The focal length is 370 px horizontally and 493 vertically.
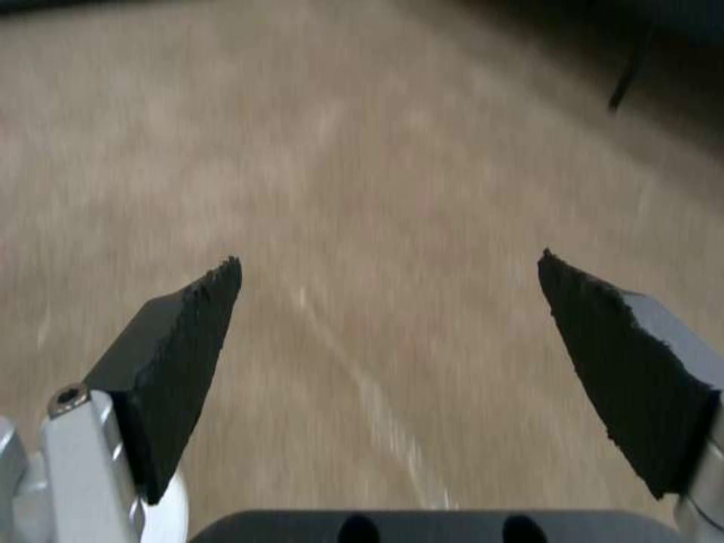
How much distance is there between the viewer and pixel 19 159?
608 mm

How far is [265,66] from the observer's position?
87.8cm

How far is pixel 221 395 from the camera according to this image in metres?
0.438

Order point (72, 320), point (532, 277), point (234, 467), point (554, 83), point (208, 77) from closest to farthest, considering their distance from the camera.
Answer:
point (234, 467)
point (72, 320)
point (532, 277)
point (208, 77)
point (554, 83)

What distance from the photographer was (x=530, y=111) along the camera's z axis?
0.918m

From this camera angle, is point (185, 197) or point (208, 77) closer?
point (185, 197)

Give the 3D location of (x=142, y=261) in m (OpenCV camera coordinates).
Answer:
(-0.319, -0.013, 0.529)

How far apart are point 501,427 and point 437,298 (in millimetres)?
165

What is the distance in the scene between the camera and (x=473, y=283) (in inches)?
23.11

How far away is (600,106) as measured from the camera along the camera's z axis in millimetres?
979

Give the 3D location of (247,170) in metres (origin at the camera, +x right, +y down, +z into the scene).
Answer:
(-0.210, -0.141, 0.667)

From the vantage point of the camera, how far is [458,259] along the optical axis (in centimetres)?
61.0

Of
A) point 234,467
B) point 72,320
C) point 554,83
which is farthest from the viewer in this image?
point 554,83

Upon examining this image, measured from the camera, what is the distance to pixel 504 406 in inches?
18.81

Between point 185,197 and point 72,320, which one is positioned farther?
point 185,197

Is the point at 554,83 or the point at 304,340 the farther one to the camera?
the point at 554,83

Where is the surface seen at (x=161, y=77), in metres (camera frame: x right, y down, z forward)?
(-0.441, -0.322, 0.797)

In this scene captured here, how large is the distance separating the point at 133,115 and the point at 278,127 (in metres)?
0.277

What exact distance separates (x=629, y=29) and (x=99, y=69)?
5.376 feet

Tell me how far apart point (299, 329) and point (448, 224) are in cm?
30.9

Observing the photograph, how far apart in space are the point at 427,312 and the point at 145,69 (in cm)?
74.1

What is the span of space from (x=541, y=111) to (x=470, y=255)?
497 millimetres

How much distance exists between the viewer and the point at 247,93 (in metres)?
0.803
